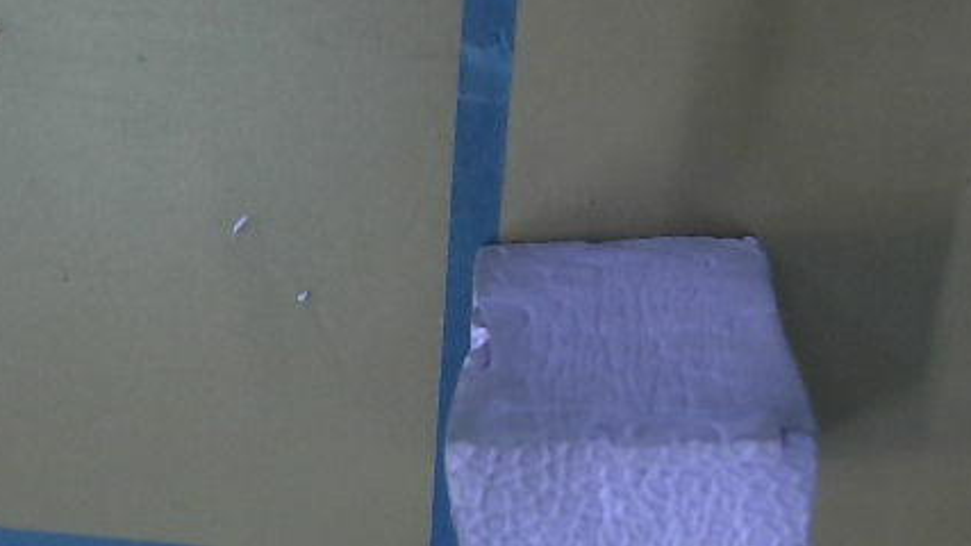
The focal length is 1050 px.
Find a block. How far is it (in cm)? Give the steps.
Pixel: (631, 431)
Opposite edges: (446, 475), (815, 466)
Size in pixels = √((815 − 446)² + (475 − 466)²) = 369 px
True size ≈ 5.6 cm
Distance from the camera = focal length × true size / size in pixels = 1050 × 5.6 / 369 = 15.9 cm
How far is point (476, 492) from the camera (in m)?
0.162
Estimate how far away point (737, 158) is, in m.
0.207
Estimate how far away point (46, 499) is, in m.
0.246
